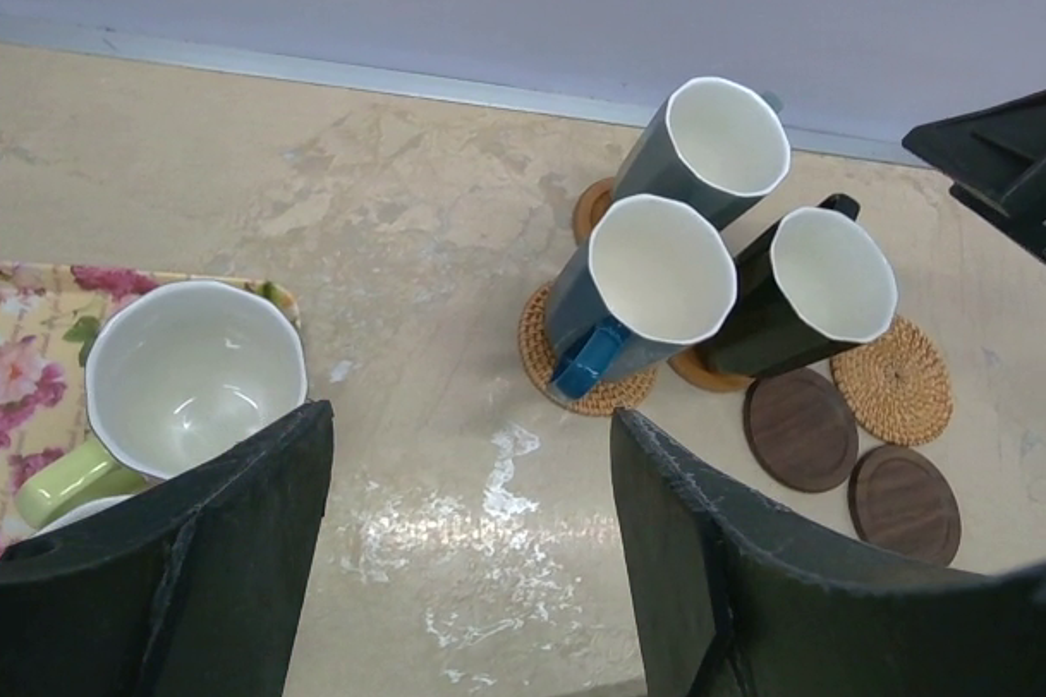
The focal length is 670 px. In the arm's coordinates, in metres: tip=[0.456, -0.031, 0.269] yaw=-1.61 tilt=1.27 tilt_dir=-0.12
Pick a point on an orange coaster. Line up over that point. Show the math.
Orange coaster: pixel (715, 383)
Spot straight below the gripper: (376, 532)
Gap right in the picture ≈ 0.221 m
Gap up in the picture ≈ 0.101 m
Picture right, in the arm's axes = (cos(yaw), sin(yaw)) = (cos(-1.61), sin(-1.61)) = (-0.039, -0.999)
Picture up, in the arm's axes = (-sin(yaw), cos(yaw)) = (0.999, -0.039)
Move = gap right × picture right + gap up × picture up = 0.221 × (-0.039, -0.999) + 0.101 × (0.999, -0.039) = (0.092, -0.225) m
Goal = tip + move = (0.456, -0.031) + (0.092, -0.225) = (0.548, -0.256) m
Distance to move = √(0.092² + (-0.225)²) = 0.243 m
Lined up already (within 0.02 m)? 0.243 ≥ 0.02, so no
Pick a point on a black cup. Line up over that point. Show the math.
Black cup: pixel (814, 278)
Spot straight below the gripper: (376, 532)
Gap right in the picture ≈ 0.231 m
Gap up in the picture ≈ 0.133 m
Picture right, in the arm's axes = (cos(yaw), sin(yaw)) = (cos(-1.61), sin(-1.61)) = (-0.039, -0.999)
Picture up, in the arm's axes = (-sin(yaw), cos(yaw)) = (0.999, -0.039)
Move = gap right × picture right + gap up × picture up = 0.231 × (-0.039, -0.999) + 0.133 × (0.999, -0.039) = (0.124, -0.236) m
Goal = tip + move = (0.456, -0.031) + (0.124, -0.236) = (0.580, -0.267) m
Distance to move = √(0.124² + (-0.236)²) = 0.267 m
Lined up already (within 0.02 m)? 0.267 ≥ 0.02, so no
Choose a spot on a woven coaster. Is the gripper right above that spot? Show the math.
Woven coaster: pixel (627, 392)
Spot straight below the gripper: (376, 532)
Gap right in the picture ≈ 0.156 m
Gap up in the picture ≈ 0.090 m
Picture right, in the arm's axes = (cos(yaw), sin(yaw)) = (cos(-1.61), sin(-1.61)) = (-0.039, -0.999)
Picture up, in the arm's axes = (-sin(yaw), cos(yaw)) = (0.999, -0.039)
Move = gap right × picture right + gap up × picture up = 0.156 × (-0.039, -0.999) + 0.090 × (0.999, -0.039) = (0.084, -0.159) m
Goal = tip + move = (0.456, -0.031) + (0.084, -0.159) = (0.540, -0.190) m
Distance to move = √(0.084² + (-0.159)²) = 0.180 m
Lined up (within 0.02 m)? 0.180 ≥ 0.02, so no
